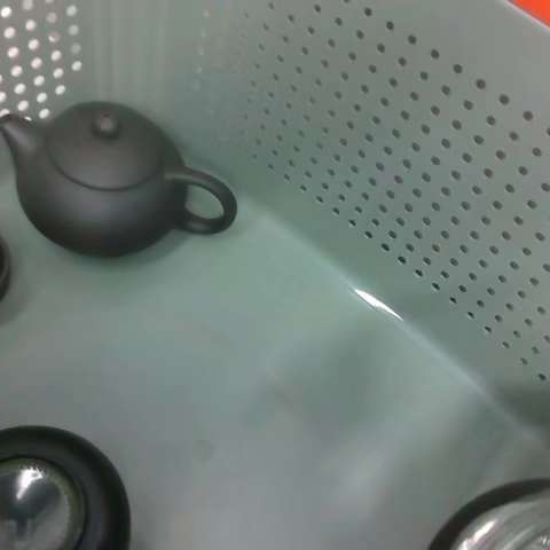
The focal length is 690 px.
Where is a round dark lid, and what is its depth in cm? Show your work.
Location: (103, 146)
Edges: (49, 127), (159, 164)
Apparent size = √((159 - 49)² + (164 - 127)²) = 116 px
Real size ≈ 5.4 cm
Depth = focal length × real size / apparent size = 690 × 5.4 / 116 = 32.1 cm
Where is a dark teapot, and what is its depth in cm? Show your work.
Location: (103, 180)
Edges: (102, 102), (137, 249)
Apparent size = √((137 - 102)² + (249 - 102)²) = 151 px
Real size ≈ 7.2 cm
Depth = focal length × real size / apparent size = 690 × 7.2 / 151 = 32.9 cm
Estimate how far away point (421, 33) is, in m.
0.256
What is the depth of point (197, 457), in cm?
30.4
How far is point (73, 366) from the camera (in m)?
0.316
